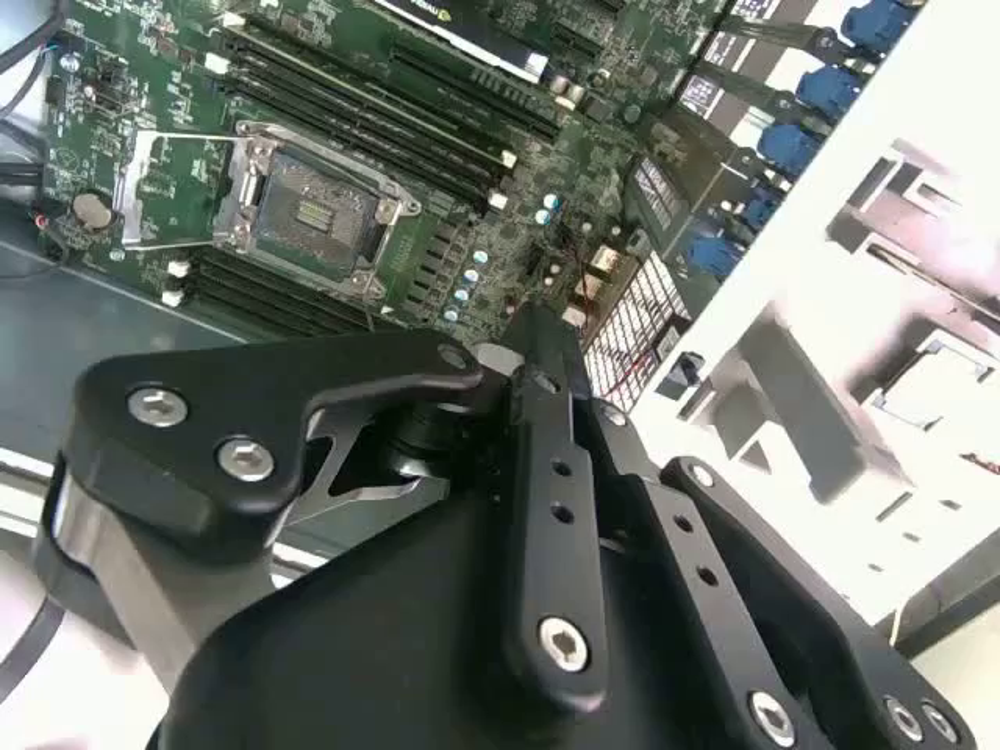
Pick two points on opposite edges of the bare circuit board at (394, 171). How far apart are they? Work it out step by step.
True span ≈ 31.8 cm
Edge pixels: (47, 171), (628, 171)
Span in pixels = 628 − 47 = 581 px
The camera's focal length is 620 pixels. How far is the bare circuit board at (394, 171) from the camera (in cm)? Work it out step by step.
Distance = focal length × true span ÷ span in pixels = 620 × 31.8 ÷ 581 = 33.9 cm
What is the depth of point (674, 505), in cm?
10.1
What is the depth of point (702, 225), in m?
0.23
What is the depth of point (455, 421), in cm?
11.5
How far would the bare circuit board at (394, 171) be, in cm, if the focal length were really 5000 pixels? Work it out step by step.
Distance = focal length × true span ÷ span in pixels = 5000 × 31.8 ÷ 581 = 273.7 cm
